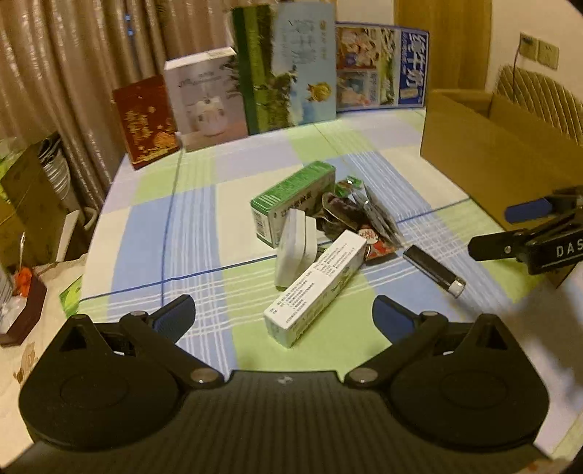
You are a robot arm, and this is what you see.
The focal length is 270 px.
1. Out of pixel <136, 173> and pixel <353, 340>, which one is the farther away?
pixel <136, 173>
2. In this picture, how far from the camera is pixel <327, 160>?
45.1 centimeters
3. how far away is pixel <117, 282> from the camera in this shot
29.5 centimeters
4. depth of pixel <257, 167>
45.3 centimeters
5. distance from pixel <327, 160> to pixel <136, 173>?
37.3 centimeters
